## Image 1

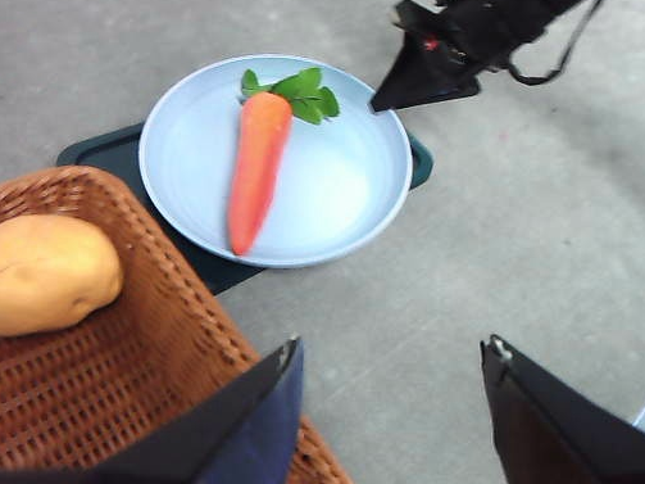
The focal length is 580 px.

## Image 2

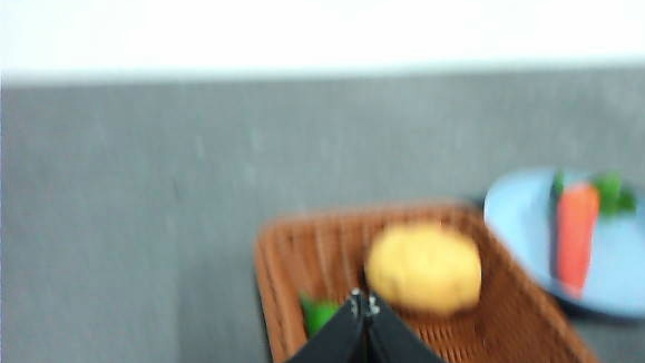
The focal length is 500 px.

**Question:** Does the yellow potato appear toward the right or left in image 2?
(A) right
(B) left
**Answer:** A

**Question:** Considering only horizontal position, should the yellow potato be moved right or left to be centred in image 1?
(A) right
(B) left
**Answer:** A

